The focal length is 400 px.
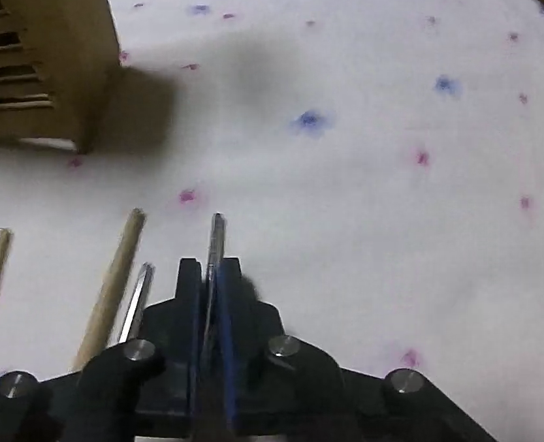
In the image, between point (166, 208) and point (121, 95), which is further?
point (121, 95)

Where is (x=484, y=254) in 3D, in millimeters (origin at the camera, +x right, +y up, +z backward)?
(78, -14, -133)

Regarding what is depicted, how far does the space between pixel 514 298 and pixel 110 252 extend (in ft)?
0.480

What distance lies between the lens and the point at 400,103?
0.171 meters

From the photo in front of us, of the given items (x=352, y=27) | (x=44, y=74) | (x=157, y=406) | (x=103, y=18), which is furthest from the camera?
(x=352, y=27)

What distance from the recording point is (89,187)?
151 millimetres

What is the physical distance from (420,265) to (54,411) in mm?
116

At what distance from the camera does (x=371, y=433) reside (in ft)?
0.241

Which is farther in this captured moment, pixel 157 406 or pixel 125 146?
pixel 125 146

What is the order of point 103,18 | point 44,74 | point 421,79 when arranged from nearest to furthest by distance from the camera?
point 44,74
point 103,18
point 421,79

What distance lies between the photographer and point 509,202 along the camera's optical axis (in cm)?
14.3

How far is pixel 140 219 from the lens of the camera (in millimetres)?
143

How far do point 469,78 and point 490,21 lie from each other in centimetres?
7.2

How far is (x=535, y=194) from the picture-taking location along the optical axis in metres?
0.144

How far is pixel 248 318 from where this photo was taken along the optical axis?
0.316ft

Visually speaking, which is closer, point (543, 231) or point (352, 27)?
point (543, 231)

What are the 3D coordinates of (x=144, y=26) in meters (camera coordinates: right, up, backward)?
(-0.074, 0.116, -0.211)

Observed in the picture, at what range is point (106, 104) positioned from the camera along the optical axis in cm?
17.6

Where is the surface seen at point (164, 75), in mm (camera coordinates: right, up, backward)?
(-53, 72, -185)

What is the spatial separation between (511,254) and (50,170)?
0.627 feet

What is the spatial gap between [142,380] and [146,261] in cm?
6.6

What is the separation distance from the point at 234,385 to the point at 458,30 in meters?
0.224

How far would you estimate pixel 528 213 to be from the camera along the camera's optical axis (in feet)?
0.460
